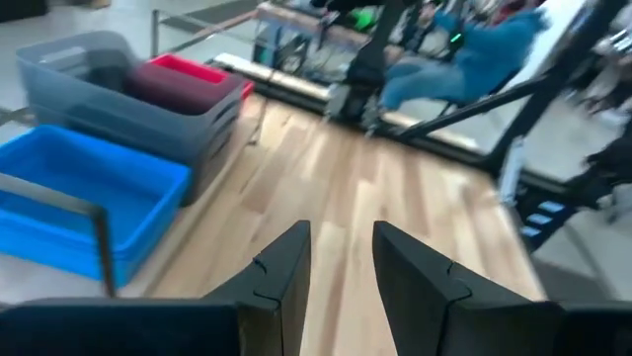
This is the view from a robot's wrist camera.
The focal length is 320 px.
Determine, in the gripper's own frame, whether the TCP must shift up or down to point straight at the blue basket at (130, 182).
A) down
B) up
A)
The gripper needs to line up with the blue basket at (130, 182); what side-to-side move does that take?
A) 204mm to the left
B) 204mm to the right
A)
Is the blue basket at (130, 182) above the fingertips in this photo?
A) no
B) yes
B)
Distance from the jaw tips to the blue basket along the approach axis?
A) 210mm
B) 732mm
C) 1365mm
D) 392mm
A)
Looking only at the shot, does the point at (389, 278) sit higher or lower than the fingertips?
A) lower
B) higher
A)
